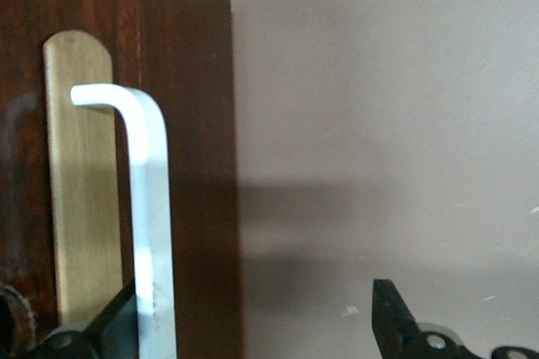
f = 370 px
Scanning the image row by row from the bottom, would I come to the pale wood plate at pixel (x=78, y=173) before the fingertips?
no
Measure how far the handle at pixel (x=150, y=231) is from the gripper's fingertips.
~0.07 m
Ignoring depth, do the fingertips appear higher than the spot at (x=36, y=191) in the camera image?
no
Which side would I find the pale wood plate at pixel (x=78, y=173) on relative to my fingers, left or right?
left
